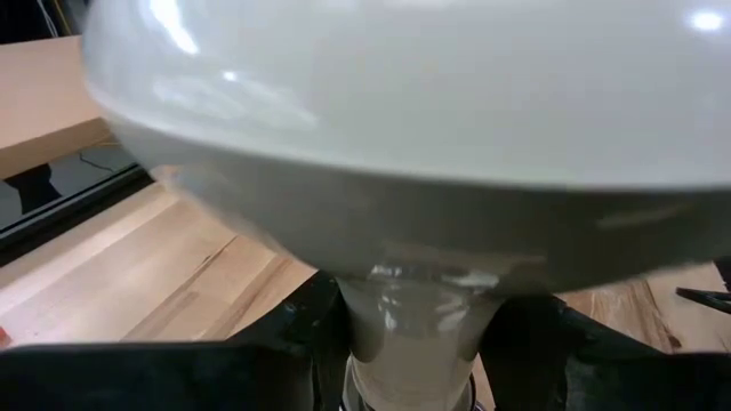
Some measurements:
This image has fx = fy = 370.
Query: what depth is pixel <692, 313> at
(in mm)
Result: Approximately 192 millimeters.
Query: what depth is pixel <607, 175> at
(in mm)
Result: Approximately 46 millimeters.
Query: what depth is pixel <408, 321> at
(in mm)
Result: Approximately 71 millimeters.
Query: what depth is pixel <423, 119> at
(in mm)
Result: Approximately 46 millimeters.
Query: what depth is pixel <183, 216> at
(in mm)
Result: Approximately 288 millimeters.
